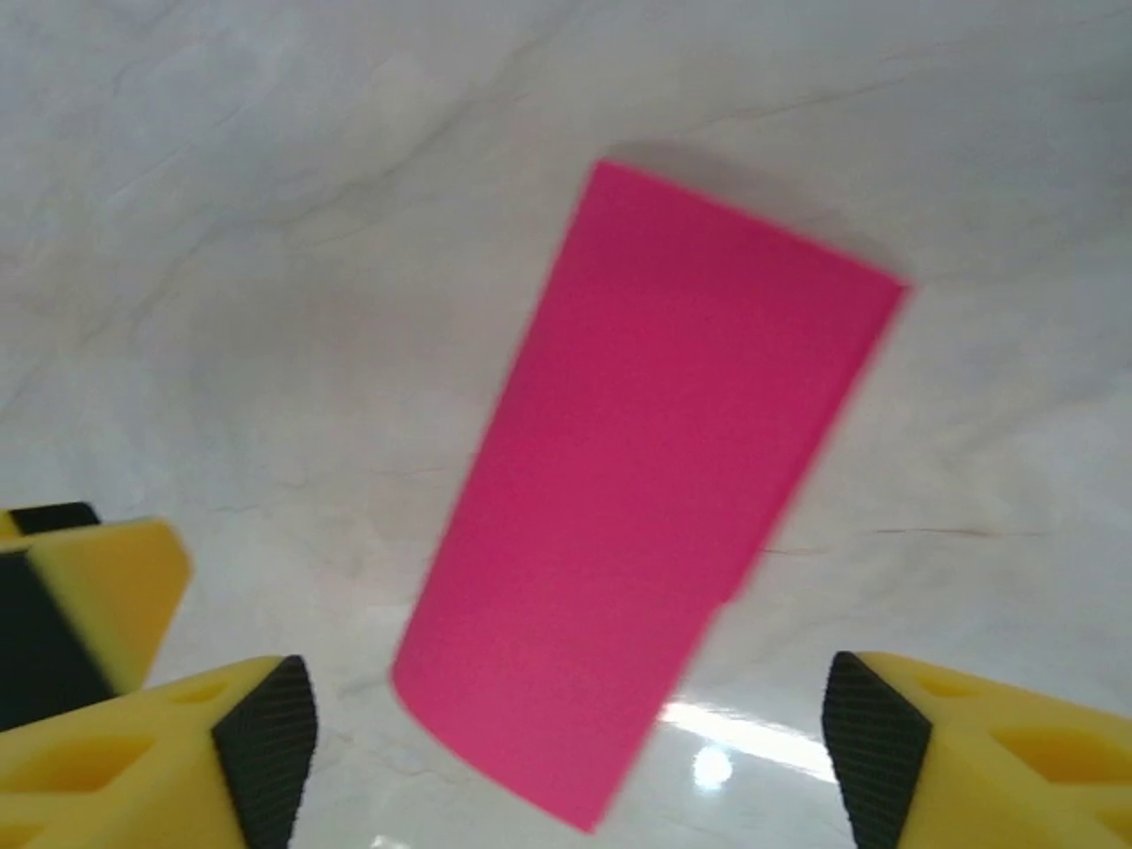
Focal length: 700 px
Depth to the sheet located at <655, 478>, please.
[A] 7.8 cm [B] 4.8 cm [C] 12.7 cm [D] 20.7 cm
[D]
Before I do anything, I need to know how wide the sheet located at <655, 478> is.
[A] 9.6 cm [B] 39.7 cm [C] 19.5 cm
[A]
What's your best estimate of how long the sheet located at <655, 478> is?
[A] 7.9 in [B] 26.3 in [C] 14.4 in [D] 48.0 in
[A]
